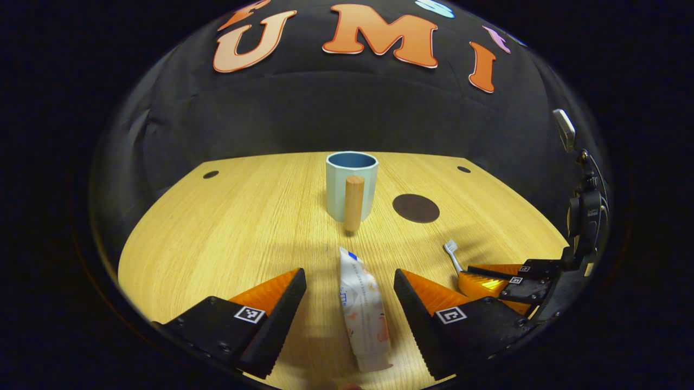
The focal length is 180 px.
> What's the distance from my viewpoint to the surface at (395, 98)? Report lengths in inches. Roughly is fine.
18
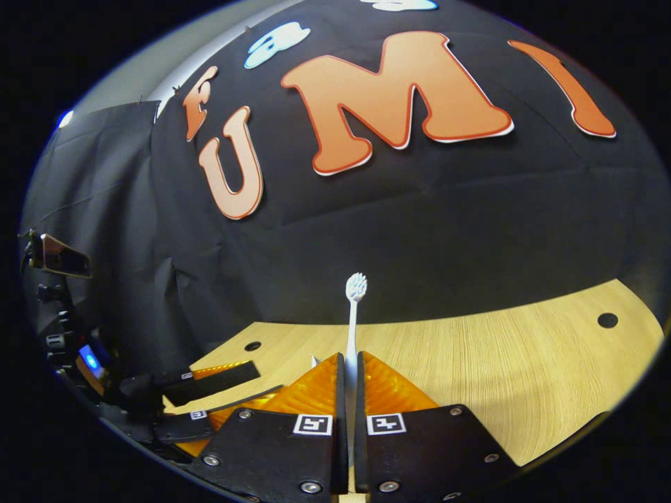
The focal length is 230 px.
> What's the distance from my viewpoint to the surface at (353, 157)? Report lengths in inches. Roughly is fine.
14
